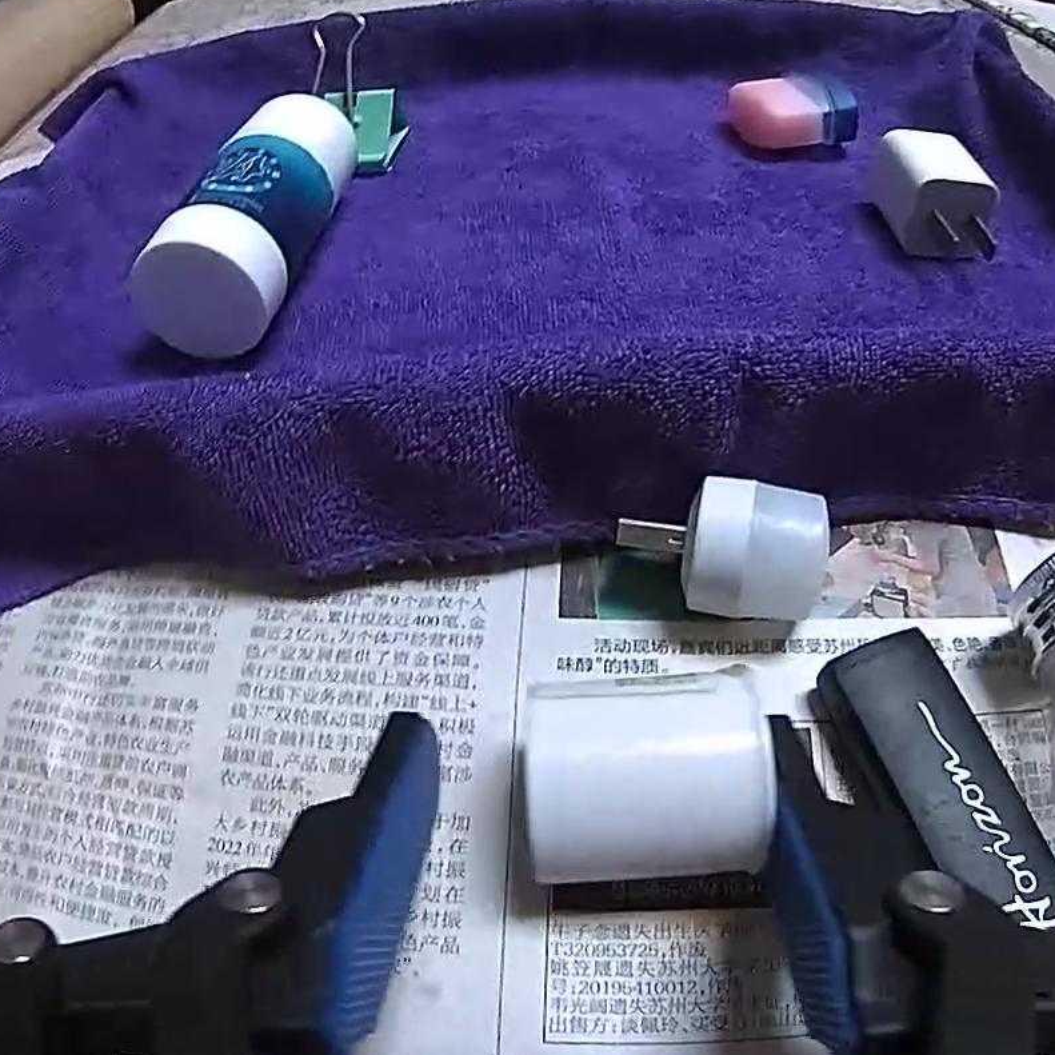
Operator: If this photo were rotated a quarter turn counterclockwise, would the white charger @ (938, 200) end up below or above the green binder clip?
Robot: above
Operator: Flicking between left and right images of a stereo camera here, which would appear to jump more: the green binder clip or the white cylinder @ (642, 778)?
Robot: the white cylinder
Operator: Measuring in pixels up from the bottom edge of the photo, is the white cylinder @ (642, 778) at a lesser height than the white charger?
Robot: yes
Operator: Which way does the white cylinder @ (642, 778) slide in the picture if it's pulled away from the green binder clip, left or right?
Robot: right
Operator: If the arm swaps the places of the white charger and the white cylinder @ (642, 778), which way does the white charger travel in the image, left or right?
Robot: left
Operator: If the camera were focused on the green binder clip, would switching to the white cylinder @ (642, 778) mean focusing nearer?
Robot: yes
